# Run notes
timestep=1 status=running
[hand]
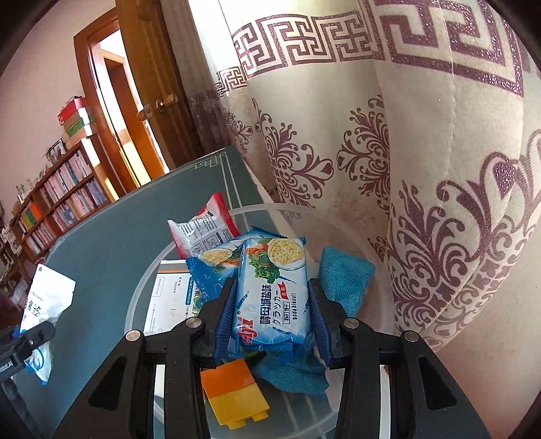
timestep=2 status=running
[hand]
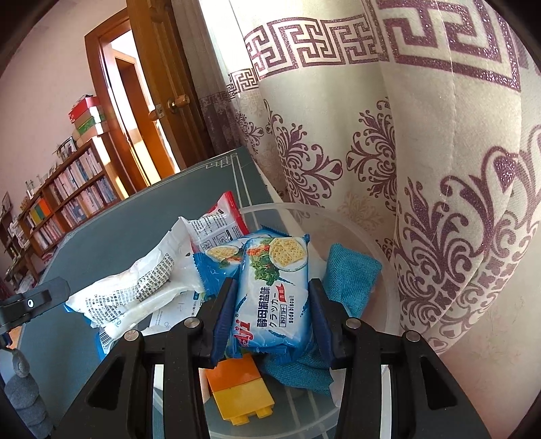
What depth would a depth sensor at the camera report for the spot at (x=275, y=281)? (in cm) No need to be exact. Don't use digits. Twelve centimetres
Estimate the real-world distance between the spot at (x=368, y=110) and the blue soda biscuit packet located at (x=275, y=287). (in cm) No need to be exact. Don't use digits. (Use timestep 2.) Seventeen centimetres
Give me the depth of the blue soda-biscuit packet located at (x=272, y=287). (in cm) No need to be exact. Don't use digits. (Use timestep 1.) Eleven centimetres
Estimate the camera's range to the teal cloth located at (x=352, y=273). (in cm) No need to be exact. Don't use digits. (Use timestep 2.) Thirteen centimetres
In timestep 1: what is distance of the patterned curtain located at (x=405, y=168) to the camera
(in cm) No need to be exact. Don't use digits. Seven centimetres
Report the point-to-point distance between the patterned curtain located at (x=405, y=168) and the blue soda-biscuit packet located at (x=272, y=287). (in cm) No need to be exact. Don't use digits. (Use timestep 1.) Nine centimetres
